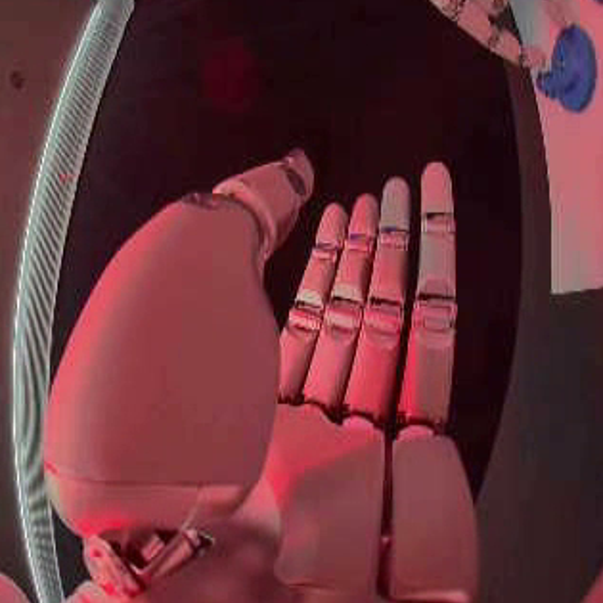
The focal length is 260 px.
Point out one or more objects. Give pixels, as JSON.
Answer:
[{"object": "blue gear", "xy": [569, 73]}]

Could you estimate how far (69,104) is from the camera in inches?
28.01

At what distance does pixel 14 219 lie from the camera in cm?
60.8

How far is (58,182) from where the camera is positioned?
72.7cm

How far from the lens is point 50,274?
0.737 m
